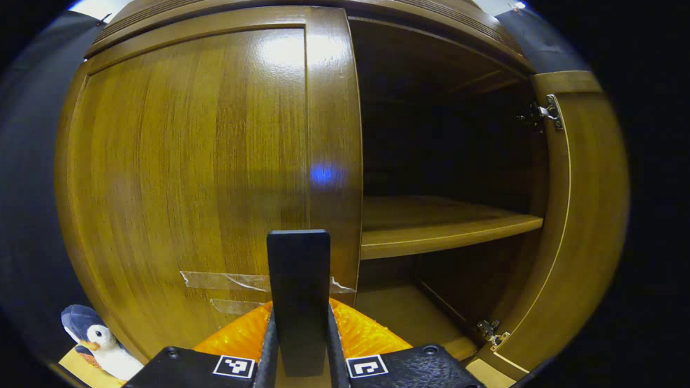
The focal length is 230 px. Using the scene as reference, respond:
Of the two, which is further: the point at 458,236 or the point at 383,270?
the point at 383,270

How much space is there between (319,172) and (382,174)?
0.357m

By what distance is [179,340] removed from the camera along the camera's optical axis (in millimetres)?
121

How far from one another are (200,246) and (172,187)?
0.047m

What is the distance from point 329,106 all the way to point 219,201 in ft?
0.300

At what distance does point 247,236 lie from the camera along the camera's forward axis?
0.124 metres

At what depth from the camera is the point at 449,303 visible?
14.83 inches

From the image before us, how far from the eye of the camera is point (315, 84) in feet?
0.389

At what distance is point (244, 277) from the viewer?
5.01 inches

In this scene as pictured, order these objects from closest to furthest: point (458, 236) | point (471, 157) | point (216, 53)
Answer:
point (216, 53) < point (458, 236) < point (471, 157)

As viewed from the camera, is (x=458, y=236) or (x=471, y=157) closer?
(x=458, y=236)

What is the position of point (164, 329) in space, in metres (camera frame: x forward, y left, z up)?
(0.116, 0.158, -0.143)

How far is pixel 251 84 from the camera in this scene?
11.0 cm

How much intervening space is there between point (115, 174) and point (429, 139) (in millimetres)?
519

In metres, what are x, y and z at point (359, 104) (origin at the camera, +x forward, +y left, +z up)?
(0.127, -0.011, 0.062)

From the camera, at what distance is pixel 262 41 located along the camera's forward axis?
0.105 m

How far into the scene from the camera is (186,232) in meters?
0.114

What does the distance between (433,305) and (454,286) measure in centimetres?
8.7

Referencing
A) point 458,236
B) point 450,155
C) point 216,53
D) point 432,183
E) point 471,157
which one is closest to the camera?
point 216,53

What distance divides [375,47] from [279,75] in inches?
5.83

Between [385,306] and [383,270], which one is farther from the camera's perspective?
[383,270]

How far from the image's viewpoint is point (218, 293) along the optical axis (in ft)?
0.409

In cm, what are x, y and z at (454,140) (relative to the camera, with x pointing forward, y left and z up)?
(38.1, -21.4, 11.5)
